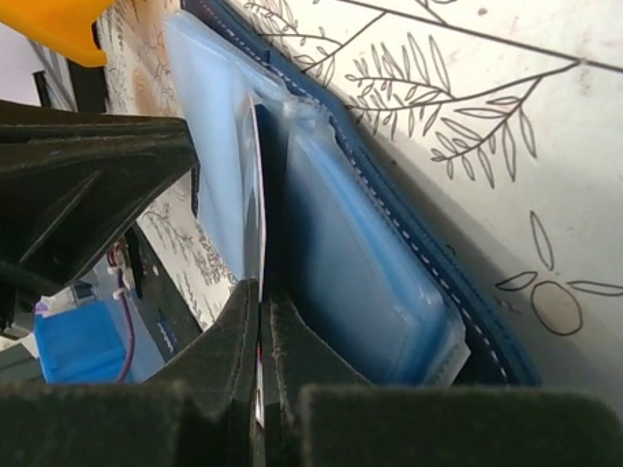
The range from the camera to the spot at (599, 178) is 0.076 m.
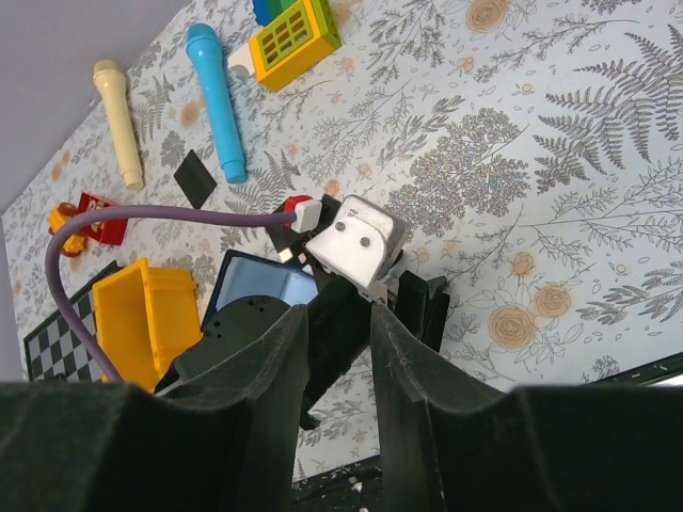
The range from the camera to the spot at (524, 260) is 0.367 m.
